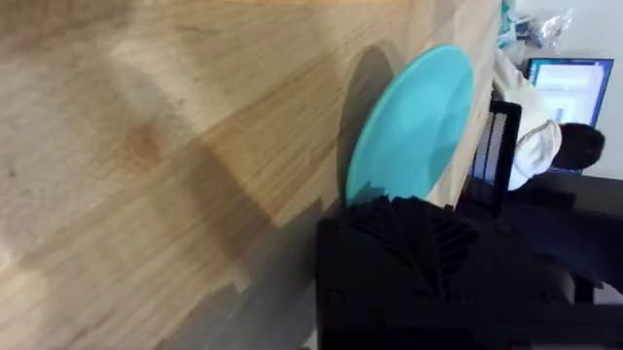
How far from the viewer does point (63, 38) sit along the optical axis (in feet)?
0.213

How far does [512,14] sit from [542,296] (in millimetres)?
2069

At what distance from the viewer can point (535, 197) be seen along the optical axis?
1.979 meters

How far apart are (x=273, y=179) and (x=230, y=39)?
0.050 metres

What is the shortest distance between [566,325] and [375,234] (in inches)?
2.75

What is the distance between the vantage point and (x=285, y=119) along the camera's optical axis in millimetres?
129

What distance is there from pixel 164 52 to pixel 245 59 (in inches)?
1.11

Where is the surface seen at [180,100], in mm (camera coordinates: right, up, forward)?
(-32, 20, 89)

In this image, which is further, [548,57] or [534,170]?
[548,57]

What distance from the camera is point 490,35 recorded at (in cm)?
57.8

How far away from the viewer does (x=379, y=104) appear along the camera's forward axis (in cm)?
17.7

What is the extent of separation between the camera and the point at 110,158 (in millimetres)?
76

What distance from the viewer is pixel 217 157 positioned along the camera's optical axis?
0.338 feet

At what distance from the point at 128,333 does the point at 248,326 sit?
2.03 inches

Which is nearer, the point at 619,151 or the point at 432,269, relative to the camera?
the point at 432,269

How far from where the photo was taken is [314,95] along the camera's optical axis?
14.4 cm

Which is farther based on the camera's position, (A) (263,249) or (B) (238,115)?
(A) (263,249)

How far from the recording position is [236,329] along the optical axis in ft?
0.408

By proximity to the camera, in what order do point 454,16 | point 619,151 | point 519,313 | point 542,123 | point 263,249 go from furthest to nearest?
point 619,151, point 542,123, point 454,16, point 263,249, point 519,313

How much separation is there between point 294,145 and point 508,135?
124.0 cm

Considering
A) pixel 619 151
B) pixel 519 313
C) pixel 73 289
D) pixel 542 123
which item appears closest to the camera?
pixel 73 289

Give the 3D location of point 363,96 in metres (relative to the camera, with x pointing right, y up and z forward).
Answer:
(0.028, 0.043, 0.184)

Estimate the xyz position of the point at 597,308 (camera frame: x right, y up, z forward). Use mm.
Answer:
(86, -39, 106)
